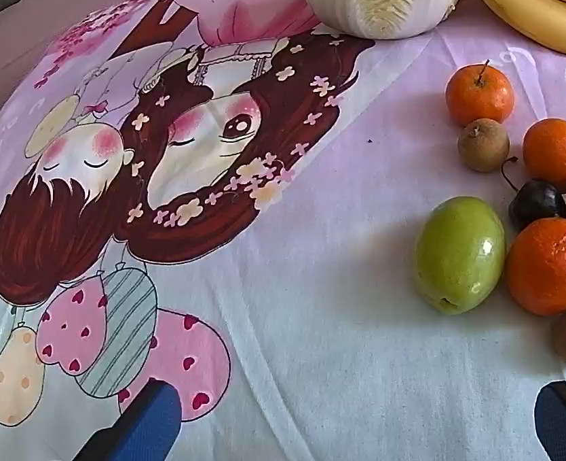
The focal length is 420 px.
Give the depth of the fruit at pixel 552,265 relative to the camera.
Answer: 0.130 m, roughly.
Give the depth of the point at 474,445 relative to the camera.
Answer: 0.132 m, roughly.
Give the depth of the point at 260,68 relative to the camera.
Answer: 0.285 m, roughly.
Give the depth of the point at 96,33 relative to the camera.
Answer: 0.425 m, roughly.
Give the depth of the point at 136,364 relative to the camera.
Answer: 0.198 m, roughly.
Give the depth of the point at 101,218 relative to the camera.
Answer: 0.263 m, roughly.
